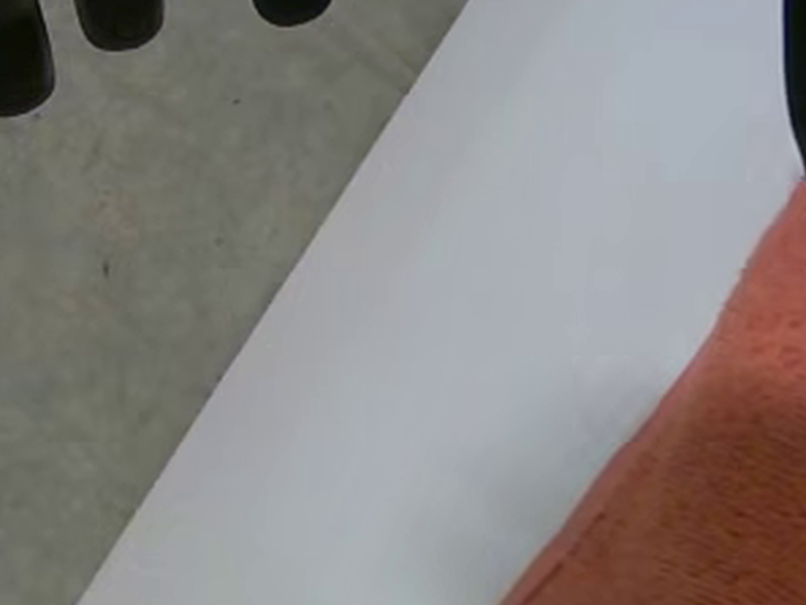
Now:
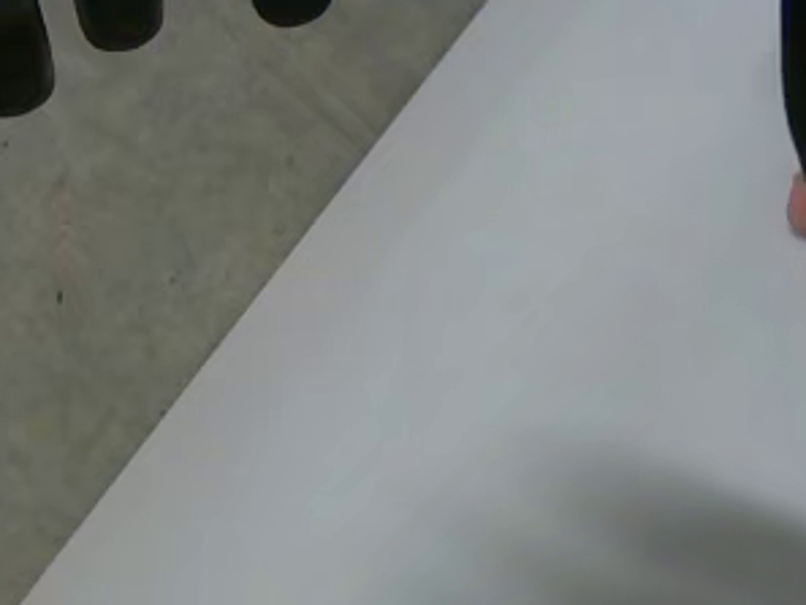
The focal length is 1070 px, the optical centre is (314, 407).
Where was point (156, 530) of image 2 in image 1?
[224, 498]
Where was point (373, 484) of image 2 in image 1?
[451, 436]
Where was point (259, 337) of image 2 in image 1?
[312, 293]
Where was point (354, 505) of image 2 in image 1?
[432, 460]
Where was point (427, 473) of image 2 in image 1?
[509, 421]
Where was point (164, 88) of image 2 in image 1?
[193, 43]
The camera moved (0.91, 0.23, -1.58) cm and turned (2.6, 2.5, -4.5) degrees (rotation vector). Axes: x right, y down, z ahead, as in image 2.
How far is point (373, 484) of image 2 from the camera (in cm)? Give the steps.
Match in image 1: (451, 436)
Lens distortion: small
With the camera's turn undone = (451, 436) rotated by (-2.6, -2.5, 4.5) degrees = (400, 493)
Parallax in x = 400 - 373 = 27 px
Pixels from centre = 400 - 314 = 86 px
Depth = (focal length · move right - pixels from centre · move ahead) / parallax = (1070 · 0.91 - 86 · (-1.58)) / 27 = (973.7 - (-135.88)) / 27 = 1109.58 / 27 = 41.1 cm
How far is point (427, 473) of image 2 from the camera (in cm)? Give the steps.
Match in image 1: (509, 421)
Lens distortion: small
With the camera's turn undone = (509, 421) rotated by (-2.6, -2.5, 4.5) degrees = (458, 483)
Parallax in x = 458 - 427 = 31 px
Pixels from centre = 458 - 314 = 144 px
Depth = (focal length · move right - pixels from centre · move ahead) / parallax = (1070 · 0.91 - 144 · (-1.58)) / 31 = (973.7 - (-227.52)) / 31 = 1201.22 / 31 = 38.7 cm
